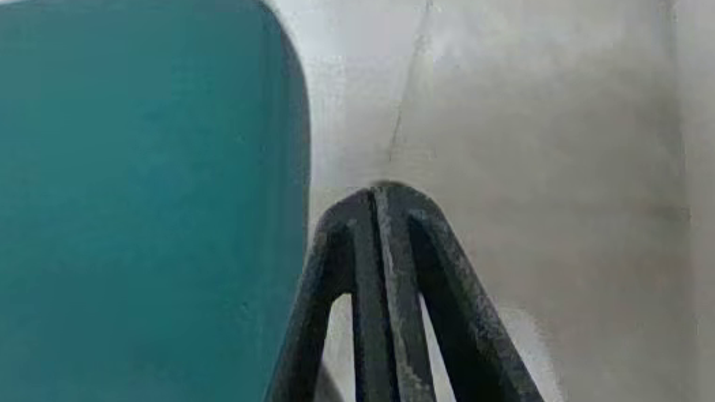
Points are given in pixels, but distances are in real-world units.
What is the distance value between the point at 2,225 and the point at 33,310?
1.53 inches

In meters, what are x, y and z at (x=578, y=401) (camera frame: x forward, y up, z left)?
(0.887, -0.202, -0.220)

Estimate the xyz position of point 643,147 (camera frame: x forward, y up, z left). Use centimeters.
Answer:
(113.3, 6.5, -35.7)

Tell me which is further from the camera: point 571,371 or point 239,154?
point 571,371

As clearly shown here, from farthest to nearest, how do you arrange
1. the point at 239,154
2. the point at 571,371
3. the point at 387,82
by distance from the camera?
the point at 387,82 → the point at 571,371 → the point at 239,154

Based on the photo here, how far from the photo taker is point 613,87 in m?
1.222

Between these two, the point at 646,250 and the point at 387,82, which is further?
the point at 387,82

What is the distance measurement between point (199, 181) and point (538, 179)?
90.9 cm

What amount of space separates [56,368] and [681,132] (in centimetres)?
105.6

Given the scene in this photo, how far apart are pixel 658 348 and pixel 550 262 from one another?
158 millimetres

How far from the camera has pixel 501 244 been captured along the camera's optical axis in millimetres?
1051

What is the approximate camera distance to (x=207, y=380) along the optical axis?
0.647ft

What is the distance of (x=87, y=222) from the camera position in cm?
24.4

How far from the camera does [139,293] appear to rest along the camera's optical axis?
0.724 ft

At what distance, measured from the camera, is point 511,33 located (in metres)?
1.355

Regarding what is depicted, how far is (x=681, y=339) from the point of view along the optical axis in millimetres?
919

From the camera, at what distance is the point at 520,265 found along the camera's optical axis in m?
1.025

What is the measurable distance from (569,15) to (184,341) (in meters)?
1.246

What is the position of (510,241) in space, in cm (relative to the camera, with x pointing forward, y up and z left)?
(105.4, -5.0, -17.8)

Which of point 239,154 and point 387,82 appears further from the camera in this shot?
point 387,82

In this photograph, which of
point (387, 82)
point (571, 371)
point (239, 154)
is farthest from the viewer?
point (387, 82)

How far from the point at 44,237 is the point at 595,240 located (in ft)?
2.858

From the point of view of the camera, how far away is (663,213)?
1.048 meters
